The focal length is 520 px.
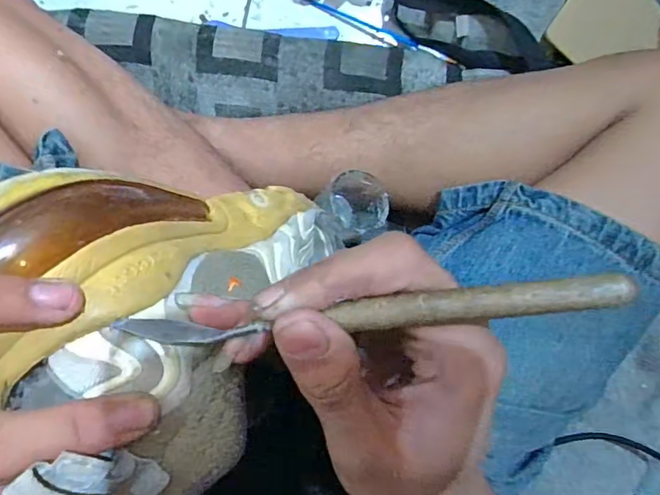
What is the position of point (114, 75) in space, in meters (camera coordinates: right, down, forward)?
(-0.157, -0.126, 0.381)

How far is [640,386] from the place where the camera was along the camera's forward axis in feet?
1.575

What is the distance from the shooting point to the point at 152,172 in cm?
37.9

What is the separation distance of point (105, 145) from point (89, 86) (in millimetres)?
43

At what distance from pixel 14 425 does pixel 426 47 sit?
44.9 centimetres

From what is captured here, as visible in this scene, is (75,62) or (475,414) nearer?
(475,414)

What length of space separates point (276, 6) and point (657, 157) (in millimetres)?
349

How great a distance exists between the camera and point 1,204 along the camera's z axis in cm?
15.9

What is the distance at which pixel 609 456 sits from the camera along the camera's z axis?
474 millimetres

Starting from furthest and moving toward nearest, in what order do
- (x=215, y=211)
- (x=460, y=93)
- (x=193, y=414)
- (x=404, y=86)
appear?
1. (x=404, y=86)
2. (x=460, y=93)
3. (x=215, y=211)
4. (x=193, y=414)

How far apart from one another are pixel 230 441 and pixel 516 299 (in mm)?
100

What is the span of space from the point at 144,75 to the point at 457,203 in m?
0.299

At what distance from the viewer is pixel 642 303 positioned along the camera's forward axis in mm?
362

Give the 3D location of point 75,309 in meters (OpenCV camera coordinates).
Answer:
(-0.077, 0.019, 0.157)

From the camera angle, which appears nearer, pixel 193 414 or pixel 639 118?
pixel 193 414

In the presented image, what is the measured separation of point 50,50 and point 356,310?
1.019ft

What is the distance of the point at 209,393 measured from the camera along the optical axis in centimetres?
17.1

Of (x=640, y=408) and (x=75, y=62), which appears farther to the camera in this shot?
(x=640, y=408)

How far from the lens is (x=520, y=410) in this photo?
0.369 m

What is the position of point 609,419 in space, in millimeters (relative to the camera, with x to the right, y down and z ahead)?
(255, 158, 476)

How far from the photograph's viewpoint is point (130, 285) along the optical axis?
173mm

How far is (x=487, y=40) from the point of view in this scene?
1.529 ft

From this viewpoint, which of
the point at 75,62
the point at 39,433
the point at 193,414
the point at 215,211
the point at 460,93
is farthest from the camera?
the point at 460,93
